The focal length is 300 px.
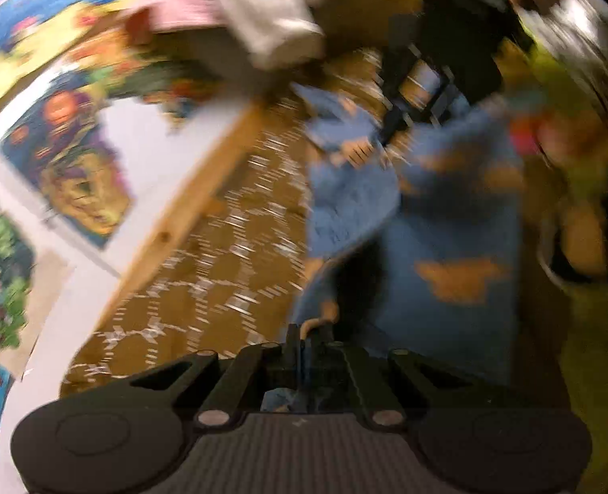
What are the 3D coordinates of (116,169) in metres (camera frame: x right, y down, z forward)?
(-0.379, -0.160, 0.498)

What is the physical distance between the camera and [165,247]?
0.50 meters

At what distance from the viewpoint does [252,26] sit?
46.9 centimetres

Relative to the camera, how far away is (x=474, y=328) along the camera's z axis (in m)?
0.21

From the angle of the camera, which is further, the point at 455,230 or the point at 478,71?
the point at 455,230

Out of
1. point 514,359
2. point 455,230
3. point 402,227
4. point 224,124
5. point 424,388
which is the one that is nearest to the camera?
point 424,388

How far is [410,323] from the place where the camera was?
0.819ft

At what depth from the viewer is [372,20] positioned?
0.57 meters

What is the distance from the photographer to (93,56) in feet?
1.45

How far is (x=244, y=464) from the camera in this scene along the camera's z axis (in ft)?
0.14

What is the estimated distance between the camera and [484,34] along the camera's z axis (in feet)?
0.53

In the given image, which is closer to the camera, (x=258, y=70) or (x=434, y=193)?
(x=434, y=193)

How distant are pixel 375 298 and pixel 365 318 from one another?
24mm

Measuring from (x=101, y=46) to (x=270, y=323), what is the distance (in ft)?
2.38

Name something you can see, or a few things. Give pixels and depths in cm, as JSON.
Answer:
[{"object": "brown patterned bedspread", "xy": [227, 270], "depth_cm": 43.4}, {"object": "pants", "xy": [451, 230], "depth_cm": 27.7}, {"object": "wooden bed rail", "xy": [190, 205], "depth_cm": 53.9}]

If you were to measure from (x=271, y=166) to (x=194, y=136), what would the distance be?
8.48 inches

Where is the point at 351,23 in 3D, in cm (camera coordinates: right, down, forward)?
(12.4, -58.7, 60.6)

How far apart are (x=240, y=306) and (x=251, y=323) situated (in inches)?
1.18
